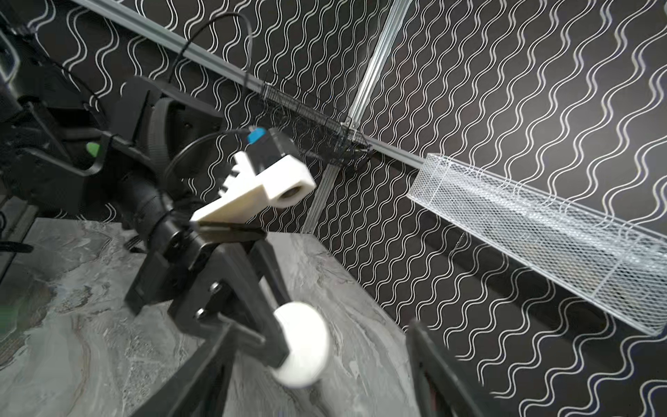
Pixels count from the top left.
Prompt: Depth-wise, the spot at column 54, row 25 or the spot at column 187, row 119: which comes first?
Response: The spot at column 187, row 119

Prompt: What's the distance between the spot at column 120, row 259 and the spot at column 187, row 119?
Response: ~15.9 inches

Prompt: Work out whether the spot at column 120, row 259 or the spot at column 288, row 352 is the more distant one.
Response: The spot at column 120, row 259

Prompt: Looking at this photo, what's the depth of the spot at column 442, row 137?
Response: ~25.7 inches

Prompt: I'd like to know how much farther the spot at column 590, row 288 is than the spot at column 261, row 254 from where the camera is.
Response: ~5.6 inches

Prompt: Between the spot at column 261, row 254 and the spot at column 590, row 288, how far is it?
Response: ~18.2 inches

